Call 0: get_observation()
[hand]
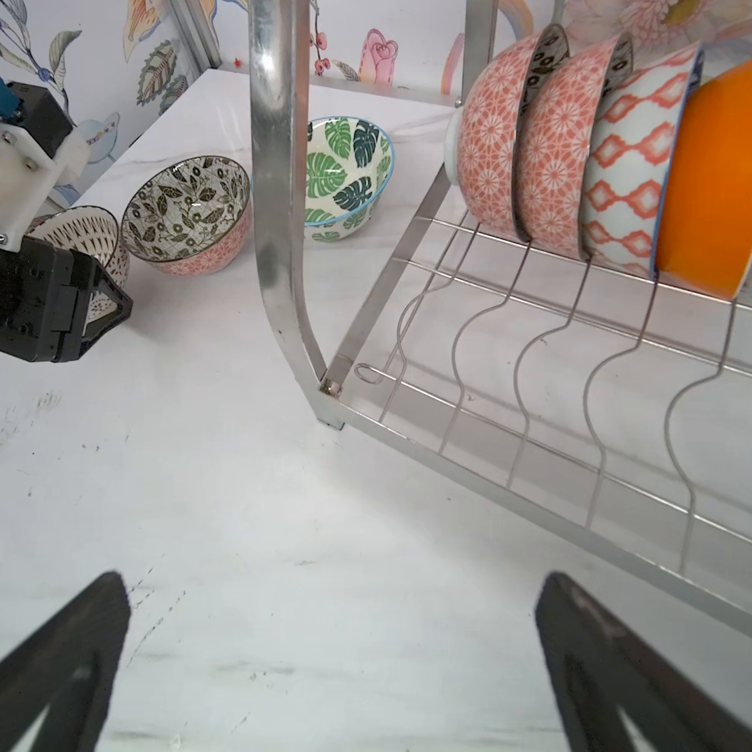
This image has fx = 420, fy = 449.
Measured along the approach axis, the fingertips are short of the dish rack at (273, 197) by 0.112 m.
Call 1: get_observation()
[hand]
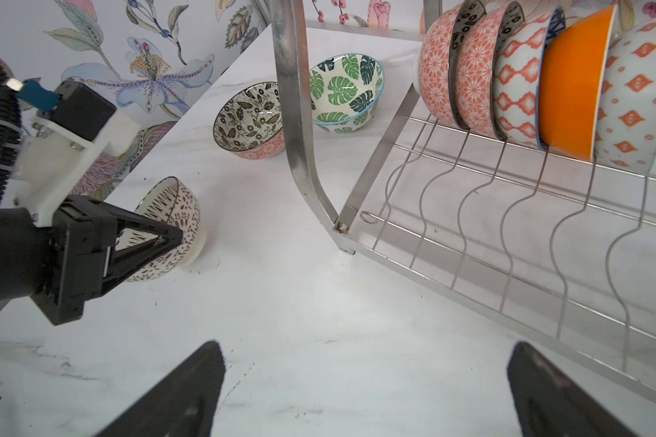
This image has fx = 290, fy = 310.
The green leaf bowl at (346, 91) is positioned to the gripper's left.
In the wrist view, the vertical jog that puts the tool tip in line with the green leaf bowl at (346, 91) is 0.022 m up.
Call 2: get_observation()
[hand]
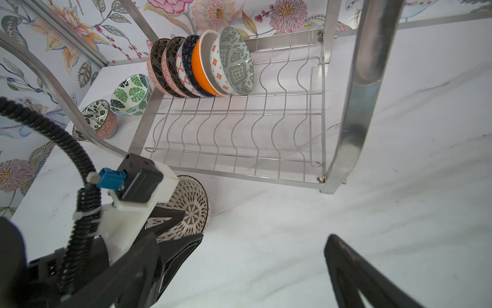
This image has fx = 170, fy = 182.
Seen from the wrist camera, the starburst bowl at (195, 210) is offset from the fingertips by 0.069 m to the left.
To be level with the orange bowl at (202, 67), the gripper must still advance 0.262 m.
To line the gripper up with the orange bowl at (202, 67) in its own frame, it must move 0.071 m up.
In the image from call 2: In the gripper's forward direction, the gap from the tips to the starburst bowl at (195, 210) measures 0.128 m.
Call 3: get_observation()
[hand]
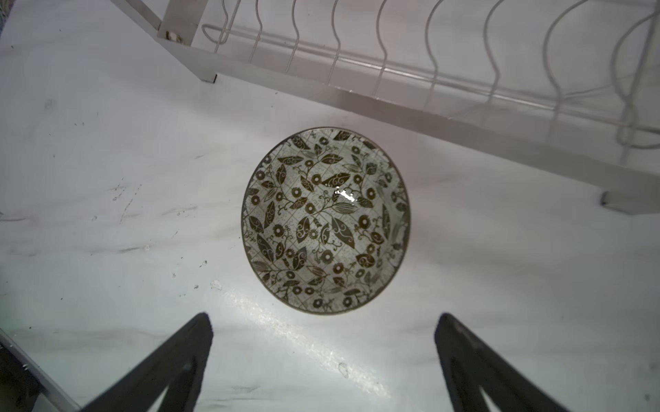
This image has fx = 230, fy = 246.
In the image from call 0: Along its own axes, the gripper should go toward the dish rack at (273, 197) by 0.024 m to the left and 0.068 m up.
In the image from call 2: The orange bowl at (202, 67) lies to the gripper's left.
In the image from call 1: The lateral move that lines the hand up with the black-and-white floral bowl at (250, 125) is 0.174 m to the left.
